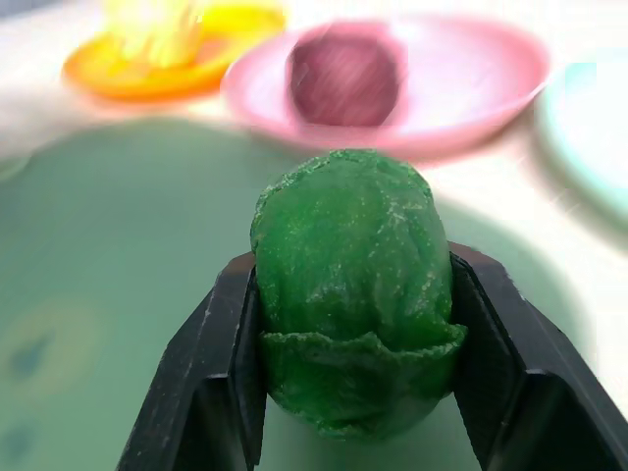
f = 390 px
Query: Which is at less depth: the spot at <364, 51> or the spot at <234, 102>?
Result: Closer: the spot at <364, 51>
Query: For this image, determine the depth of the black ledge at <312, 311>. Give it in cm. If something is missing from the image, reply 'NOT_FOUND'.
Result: NOT_FOUND
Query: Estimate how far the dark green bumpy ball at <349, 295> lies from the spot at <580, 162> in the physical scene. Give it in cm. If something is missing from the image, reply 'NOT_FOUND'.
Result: I'd say 15.4 cm.
